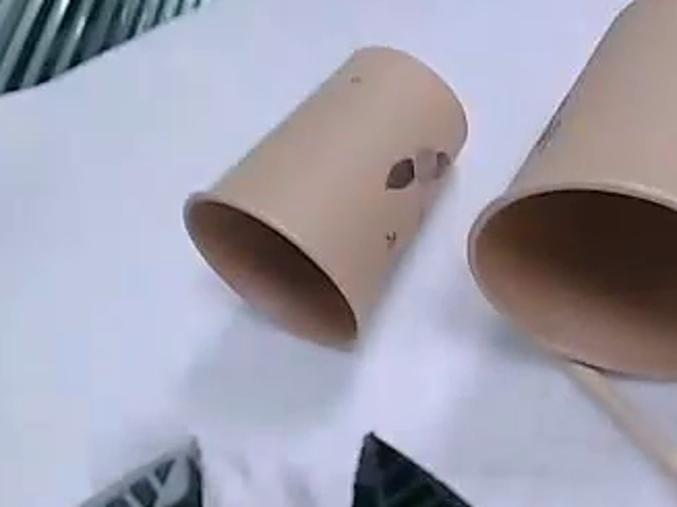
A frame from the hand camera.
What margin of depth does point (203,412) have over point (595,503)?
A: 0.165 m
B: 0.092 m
B
